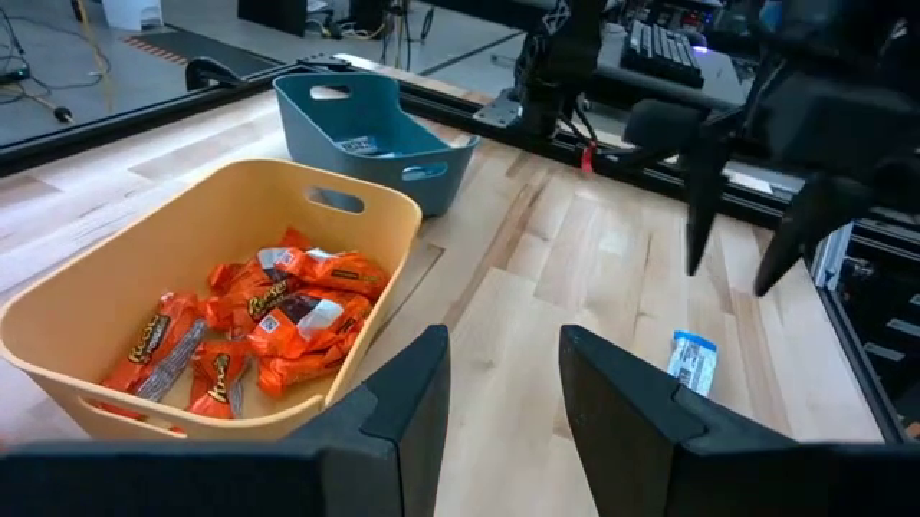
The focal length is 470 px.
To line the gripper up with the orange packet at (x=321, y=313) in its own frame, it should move 0.096 m left and 0.067 m down.
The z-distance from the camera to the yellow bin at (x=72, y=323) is 0.224 m.
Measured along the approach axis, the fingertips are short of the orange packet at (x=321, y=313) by 0.153 m.
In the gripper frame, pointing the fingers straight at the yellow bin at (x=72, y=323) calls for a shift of 0.201 m left and 0.049 m down.
